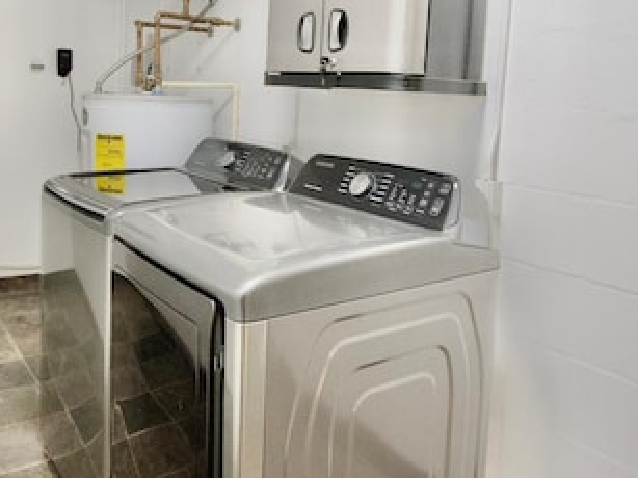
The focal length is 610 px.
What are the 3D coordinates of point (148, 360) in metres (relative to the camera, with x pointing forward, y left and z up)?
(1.37, 0.37, -0.26)

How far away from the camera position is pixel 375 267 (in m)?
1.22

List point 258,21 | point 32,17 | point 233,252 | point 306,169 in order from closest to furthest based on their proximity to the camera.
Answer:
point 233,252 < point 306,169 < point 258,21 < point 32,17

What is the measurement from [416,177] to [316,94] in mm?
684

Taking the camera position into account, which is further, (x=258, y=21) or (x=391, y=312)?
(x=258, y=21)

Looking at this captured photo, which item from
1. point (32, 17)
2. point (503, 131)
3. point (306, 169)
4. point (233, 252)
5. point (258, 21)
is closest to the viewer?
point (233, 252)

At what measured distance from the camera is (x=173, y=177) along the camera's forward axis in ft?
7.00

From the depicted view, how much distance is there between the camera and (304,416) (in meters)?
1.17

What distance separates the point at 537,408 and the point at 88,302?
1173 mm

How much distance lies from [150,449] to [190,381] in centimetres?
33

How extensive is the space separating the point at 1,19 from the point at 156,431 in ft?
9.26

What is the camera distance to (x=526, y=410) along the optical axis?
5.07ft

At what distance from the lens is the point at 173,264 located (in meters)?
1.20

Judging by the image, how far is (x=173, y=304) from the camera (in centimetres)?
122

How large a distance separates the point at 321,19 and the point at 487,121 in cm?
51

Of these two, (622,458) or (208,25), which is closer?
(622,458)

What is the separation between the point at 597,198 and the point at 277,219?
2.42 ft

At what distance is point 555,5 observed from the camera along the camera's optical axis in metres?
1.36

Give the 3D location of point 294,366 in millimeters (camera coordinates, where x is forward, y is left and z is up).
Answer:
(1132, 45, -225)

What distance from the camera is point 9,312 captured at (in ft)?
11.0

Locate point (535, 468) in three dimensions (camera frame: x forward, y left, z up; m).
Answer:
(1.56, -0.53, -0.55)

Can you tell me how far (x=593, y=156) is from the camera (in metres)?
1.33

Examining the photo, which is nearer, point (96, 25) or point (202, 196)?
point (202, 196)
